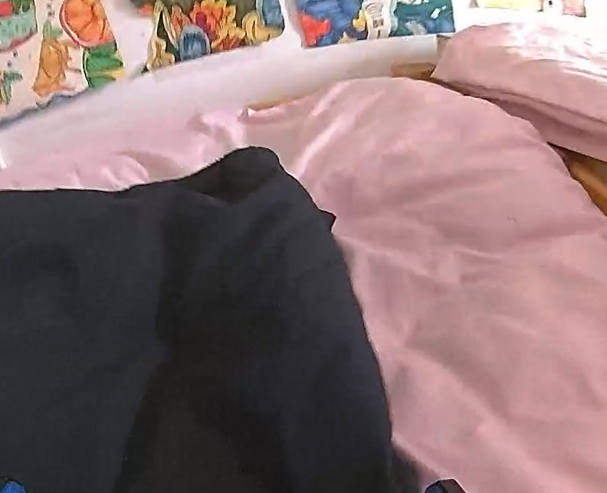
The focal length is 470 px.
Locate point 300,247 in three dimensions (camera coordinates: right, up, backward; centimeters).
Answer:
(-0.1, 0.0, -20.4)

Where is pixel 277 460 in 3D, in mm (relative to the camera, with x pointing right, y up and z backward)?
(-7, -69, -141)

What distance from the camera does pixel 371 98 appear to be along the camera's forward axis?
1.752 ft

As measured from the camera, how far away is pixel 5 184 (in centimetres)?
59.2

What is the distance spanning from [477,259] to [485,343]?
0.252ft

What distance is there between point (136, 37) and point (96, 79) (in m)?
0.09

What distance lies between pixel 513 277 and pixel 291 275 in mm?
177

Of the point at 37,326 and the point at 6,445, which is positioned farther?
the point at 37,326

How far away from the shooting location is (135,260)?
207 millimetres

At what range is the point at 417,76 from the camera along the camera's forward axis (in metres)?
0.66

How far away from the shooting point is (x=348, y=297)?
0.630 ft

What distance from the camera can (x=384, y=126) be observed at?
1.528 ft

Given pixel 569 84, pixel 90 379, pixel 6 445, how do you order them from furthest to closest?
pixel 569 84 > pixel 90 379 > pixel 6 445

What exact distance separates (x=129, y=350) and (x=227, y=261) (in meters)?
0.06

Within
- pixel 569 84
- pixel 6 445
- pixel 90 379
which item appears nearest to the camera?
pixel 6 445

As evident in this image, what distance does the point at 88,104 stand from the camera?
2.263 feet

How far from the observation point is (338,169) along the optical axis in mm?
448

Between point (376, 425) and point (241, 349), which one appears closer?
point (376, 425)

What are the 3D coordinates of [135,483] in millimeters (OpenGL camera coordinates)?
(-59, -84, -144)

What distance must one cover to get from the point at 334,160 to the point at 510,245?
0.690 feet

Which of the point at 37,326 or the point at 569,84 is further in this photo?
the point at 569,84

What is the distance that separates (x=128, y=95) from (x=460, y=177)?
21.84 inches

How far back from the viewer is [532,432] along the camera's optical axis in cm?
20.0
